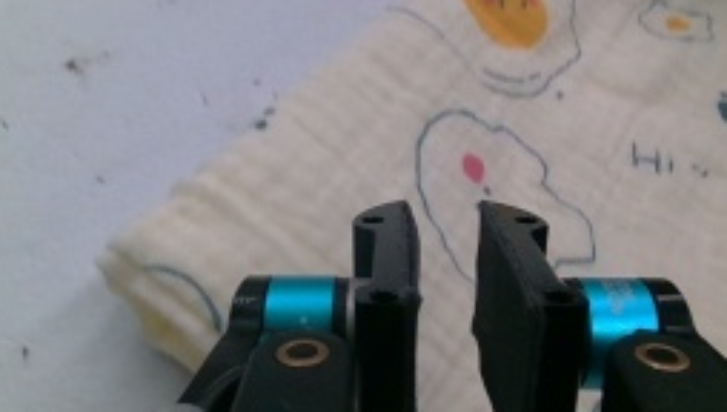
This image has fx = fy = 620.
Ranking point column 21, row 390 and point column 324, row 104 by distance from the camera, which comes out farther?
point column 324, row 104
Ranking point column 333, row 313 and point column 642, row 55 by distance from the camera, which comes out farther?
point column 642, row 55
Ranking point column 95, row 370 and point column 568, row 304 by distance from the camera, which comes out farther?
point column 95, row 370
Can you tell how far point column 399, row 41 is from the camera?
18.4 cm
Find the distance between point column 399, row 41 and point column 568, row 304.
12.8 cm
Estimate the true distance between point column 324, row 104 and point column 21, row 390.
9.5 cm
I'm wondering how far point column 642, row 55 is from point column 95, row 370.
20.7 cm
